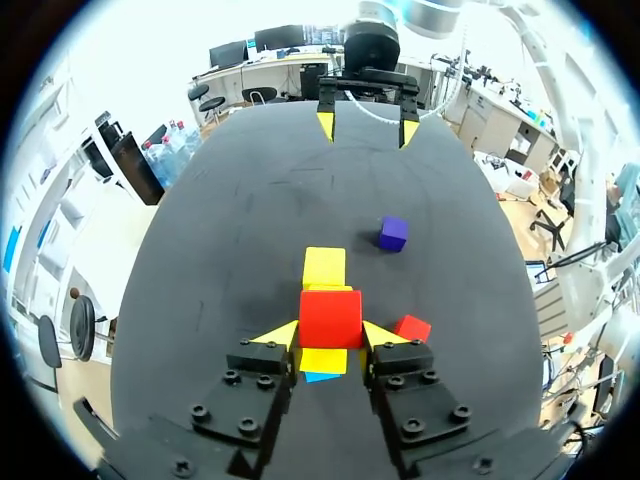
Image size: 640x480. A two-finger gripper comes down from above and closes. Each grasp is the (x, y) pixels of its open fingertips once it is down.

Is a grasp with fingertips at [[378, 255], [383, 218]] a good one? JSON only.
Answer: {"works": true}

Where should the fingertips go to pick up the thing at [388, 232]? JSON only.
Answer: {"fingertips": [[371, 233], [410, 242]]}

